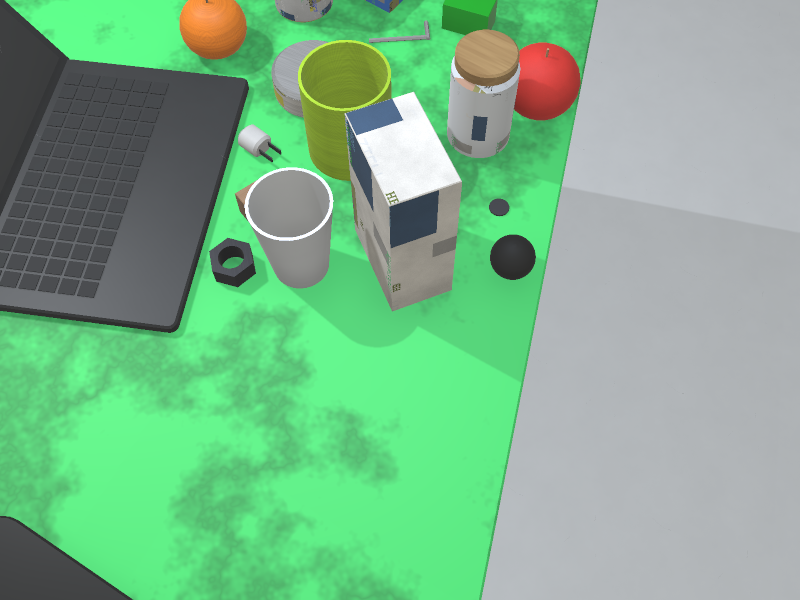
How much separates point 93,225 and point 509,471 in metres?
0.80

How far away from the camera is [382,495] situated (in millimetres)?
742

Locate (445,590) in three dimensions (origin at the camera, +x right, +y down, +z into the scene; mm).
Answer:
(36, 233, 705)

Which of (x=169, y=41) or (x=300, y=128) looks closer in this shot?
(x=300, y=128)

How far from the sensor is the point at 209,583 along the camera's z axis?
70.9 cm

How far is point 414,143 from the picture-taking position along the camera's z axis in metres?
0.70

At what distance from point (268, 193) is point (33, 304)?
0.805 feet

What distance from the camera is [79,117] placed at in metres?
0.92

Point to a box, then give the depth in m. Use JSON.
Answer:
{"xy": [403, 199], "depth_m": 0.672}

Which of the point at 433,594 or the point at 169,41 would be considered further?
the point at 169,41

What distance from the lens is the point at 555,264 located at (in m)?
1.58

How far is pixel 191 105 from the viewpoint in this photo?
92.8 centimetres

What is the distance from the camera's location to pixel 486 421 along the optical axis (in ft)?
2.54

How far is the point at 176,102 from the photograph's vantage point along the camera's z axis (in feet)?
3.05

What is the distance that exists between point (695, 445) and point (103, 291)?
98.8 centimetres

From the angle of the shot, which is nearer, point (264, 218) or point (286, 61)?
point (264, 218)

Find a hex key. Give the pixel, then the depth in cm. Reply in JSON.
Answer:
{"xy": [404, 37], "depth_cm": 98.3}

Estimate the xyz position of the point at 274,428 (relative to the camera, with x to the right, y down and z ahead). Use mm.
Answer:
(-110, 113, 771)

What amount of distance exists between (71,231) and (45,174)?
0.08 meters
